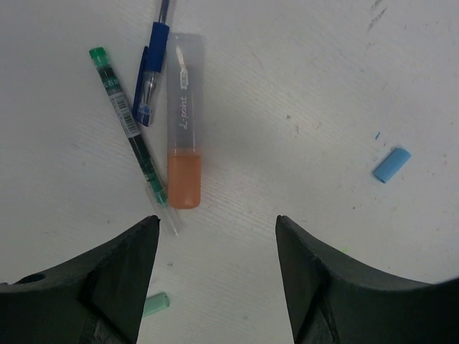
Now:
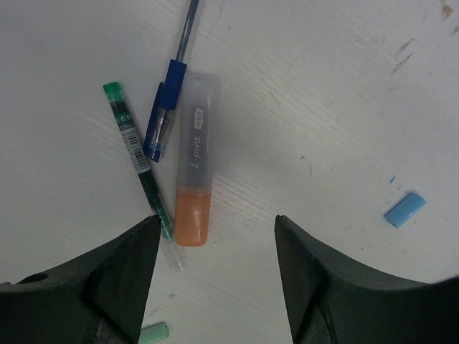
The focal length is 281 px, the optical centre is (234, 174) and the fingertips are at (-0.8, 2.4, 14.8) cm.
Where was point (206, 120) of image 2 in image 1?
[191, 79]
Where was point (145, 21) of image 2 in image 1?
out of view
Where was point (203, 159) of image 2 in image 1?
[191, 118]
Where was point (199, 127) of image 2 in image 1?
[185, 87]
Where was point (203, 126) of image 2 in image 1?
[188, 86]
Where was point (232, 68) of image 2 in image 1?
[213, 29]
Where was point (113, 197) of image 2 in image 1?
[106, 165]
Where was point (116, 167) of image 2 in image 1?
[107, 134]
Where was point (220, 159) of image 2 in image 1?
[208, 121]
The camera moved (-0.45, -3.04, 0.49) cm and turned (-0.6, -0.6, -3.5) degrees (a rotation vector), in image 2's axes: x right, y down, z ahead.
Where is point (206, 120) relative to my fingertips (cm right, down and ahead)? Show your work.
In image 1: (191, 79)
Lens distortion: small
With the camera's turn undone = (191, 79) rotated by (0.6, 0.6, 3.5) degrees = (200, 73)
Parallax in y = 73 - 120 = -47 px
Pixels from centre = 73 - 174 = -101 px
Depth = (focal length · move down - pixels from centre · move ahead) / parallax = (281 · (-3.04) - (-101) · 0.49) / (-47) = (-854.24 - (-49.49)) / (-47) = -804.75 / (-47) = 17.1 cm
Right of the camera = (x - centre x) · depth / focal length = (206 - 234) · 17.1 / 281 = -1.7 cm
Down from the camera = (y - centre y) · depth / focal length = (120 - 174) · 17.1 / 281 = -3.3 cm
Offset = (right, down, depth) - fingertips = (-1.7, -3.3, 17.1) - (-0.8, 2.4, 14.8) = (-0.9, -5.7, 2.3) cm
Between the fingers? no
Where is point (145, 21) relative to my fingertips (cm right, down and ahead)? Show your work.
In image 1: out of view, so can't triangulate
Depth by eye ≈ 16.4 cm
Right of the camera ≈ -5.3 cm
Down from the camera ≈ -9.1 cm
Offset = (right, down, depth) - fingertips = (-5.3, -9.1, 16.4) - (-0.8, 2.4, 14.8) = (-4.5, -11.5, 1.6) cm
Between the fingers? no
